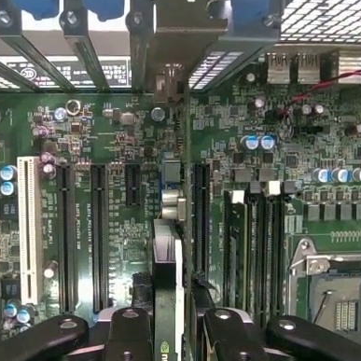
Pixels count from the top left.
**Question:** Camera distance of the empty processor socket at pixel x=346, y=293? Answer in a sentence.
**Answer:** It's roughly 244 mm from the lens.

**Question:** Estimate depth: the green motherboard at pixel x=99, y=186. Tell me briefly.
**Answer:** About 216 mm from the camera.

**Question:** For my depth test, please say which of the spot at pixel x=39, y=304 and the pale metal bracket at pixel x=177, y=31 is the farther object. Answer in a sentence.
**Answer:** The spot at pixel x=39, y=304, it's more distant.

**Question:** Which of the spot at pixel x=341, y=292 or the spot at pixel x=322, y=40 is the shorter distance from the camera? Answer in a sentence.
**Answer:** The spot at pixel x=322, y=40 sits closer.

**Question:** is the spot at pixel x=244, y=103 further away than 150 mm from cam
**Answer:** yes

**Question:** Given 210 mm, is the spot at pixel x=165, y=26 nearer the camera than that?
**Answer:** yes

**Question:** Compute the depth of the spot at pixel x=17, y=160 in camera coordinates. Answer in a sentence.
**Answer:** The spot at pixel x=17, y=160 sits about 201 mm away.

